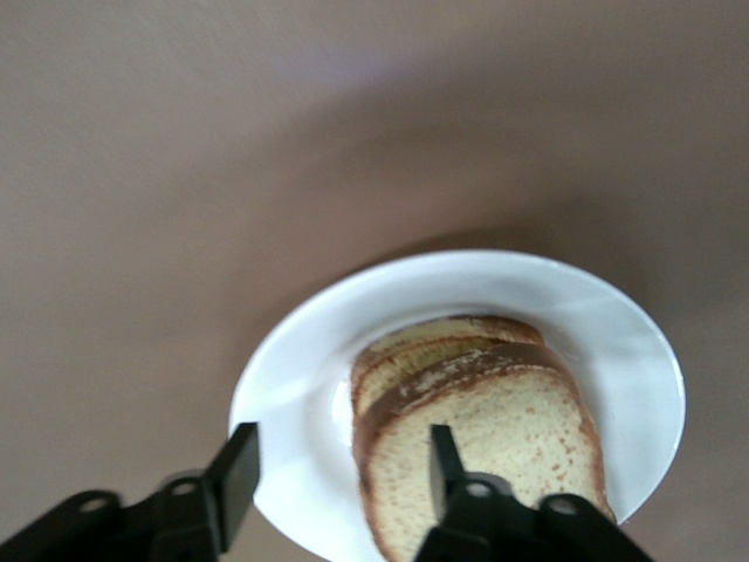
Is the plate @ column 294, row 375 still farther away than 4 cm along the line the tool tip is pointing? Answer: yep
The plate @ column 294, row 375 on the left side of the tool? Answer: yep
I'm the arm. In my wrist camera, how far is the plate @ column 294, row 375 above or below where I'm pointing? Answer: up by 0.6 cm
